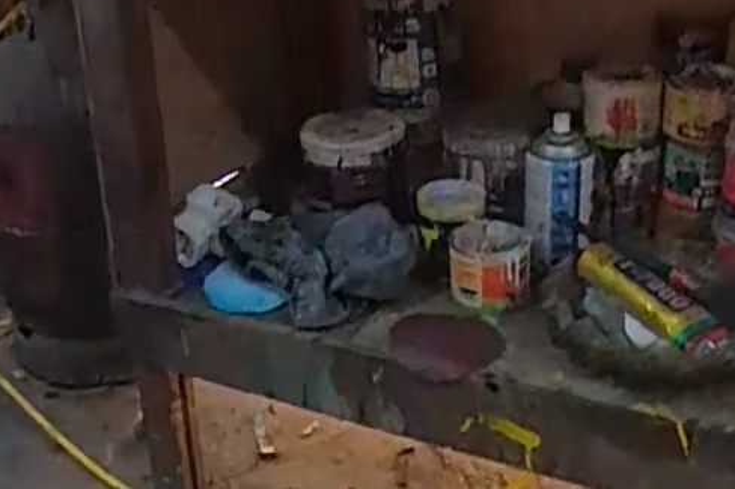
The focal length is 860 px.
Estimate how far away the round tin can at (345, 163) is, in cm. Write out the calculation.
Opposite edges: (298, 134), (405, 134)
Physical size ≈ 10.9 cm
Size in pixels = 405 - 298 = 107 px
Depth = focal length * physical size / size in pixels = 860 * 10.9 / 107 = 87.6 cm
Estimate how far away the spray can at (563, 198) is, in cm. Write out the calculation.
Opposite edges: (559, 111), (557, 264)
Physical size ≈ 14.5 cm
Size in pixels = sqrt((559 - 557)^2 + (264 - 111)^2) = 153 px
Depth = focal length * physical size / size in pixels = 860 * 14.5 / 153 = 81.5 cm
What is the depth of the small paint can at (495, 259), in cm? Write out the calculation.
Opposite edges: (489, 219), (489, 311)
Physical size ≈ 8.5 cm
Size in pixels = 311 - 219 = 92 px
Depth = focal length * physical size / size in pixels = 860 * 8.5 / 92 = 79.5 cm
